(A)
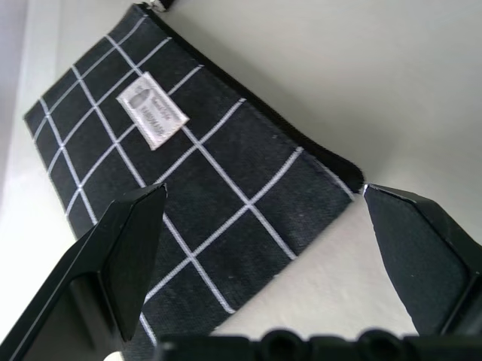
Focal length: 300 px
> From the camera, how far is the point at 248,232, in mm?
134mm
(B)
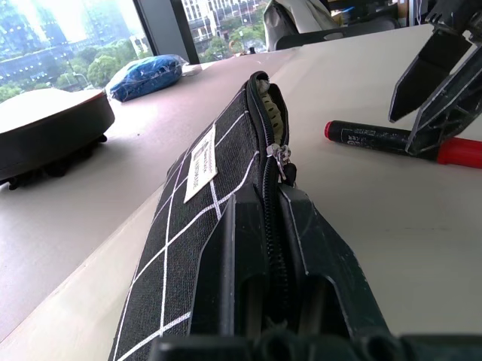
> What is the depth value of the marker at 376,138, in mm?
226mm
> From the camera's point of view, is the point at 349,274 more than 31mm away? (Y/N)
Y
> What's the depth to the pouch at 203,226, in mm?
124mm
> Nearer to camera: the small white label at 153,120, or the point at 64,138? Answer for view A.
the small white label at 153,120
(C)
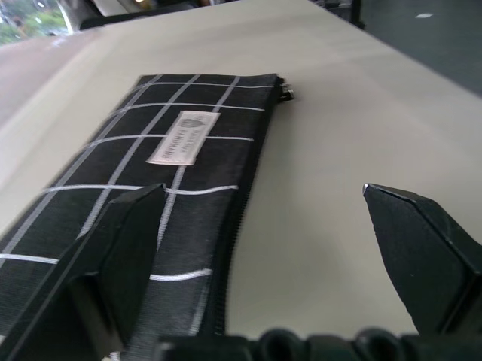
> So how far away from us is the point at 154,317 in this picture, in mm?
108mm
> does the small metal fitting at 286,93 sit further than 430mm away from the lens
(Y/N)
N
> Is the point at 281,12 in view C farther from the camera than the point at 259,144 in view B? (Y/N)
Y
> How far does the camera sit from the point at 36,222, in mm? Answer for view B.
277mm
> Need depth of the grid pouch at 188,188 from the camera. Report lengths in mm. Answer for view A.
152mm
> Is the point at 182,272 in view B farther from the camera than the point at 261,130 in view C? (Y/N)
N
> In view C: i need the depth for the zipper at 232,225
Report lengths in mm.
137mm
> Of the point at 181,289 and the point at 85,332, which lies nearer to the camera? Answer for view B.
the point at 181,289
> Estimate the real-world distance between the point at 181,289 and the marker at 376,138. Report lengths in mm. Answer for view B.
185mm
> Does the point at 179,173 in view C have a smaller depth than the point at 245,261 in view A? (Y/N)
N
